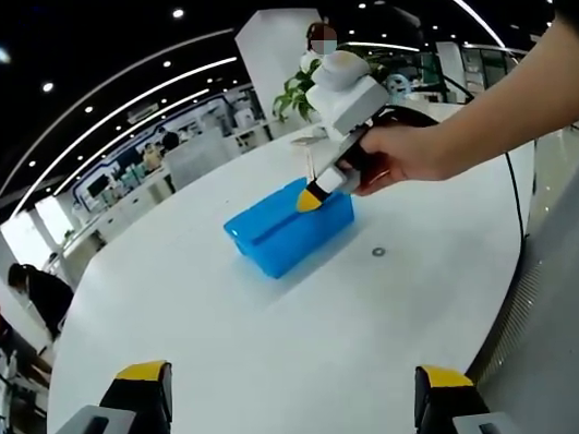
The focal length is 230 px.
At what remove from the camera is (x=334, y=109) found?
202 millimetres

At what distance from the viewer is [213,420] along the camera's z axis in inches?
5.59

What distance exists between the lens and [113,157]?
3.973m

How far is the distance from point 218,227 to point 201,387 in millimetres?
350

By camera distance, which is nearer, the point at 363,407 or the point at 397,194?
the point at 363,407

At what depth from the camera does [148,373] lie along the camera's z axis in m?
0.070

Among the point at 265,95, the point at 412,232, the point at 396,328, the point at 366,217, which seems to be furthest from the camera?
the point at 265,95

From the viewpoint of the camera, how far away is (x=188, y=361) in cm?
21.1

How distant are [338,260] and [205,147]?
1.666 metres

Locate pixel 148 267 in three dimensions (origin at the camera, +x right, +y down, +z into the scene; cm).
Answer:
(-32.9, 10.5, 45.5)

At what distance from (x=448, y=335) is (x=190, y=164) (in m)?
1.762

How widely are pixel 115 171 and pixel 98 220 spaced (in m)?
2.861

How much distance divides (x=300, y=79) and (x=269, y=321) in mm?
716

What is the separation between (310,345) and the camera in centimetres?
19.1

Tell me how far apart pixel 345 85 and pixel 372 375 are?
25.5 centimetres

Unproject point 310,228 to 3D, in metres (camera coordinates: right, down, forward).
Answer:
(0.026, 0.015, 0.293)

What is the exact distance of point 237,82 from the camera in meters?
4.403

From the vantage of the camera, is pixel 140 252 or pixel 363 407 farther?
pixel 140 252

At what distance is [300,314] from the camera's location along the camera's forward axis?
22.6cm

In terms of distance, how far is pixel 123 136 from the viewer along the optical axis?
13.015 feet

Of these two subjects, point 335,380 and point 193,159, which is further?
point 193,159

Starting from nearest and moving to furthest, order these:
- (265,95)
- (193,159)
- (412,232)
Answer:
(412,232)
(193,159)
(265,95)

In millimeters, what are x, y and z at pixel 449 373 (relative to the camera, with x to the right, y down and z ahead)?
(74, 68, 68)
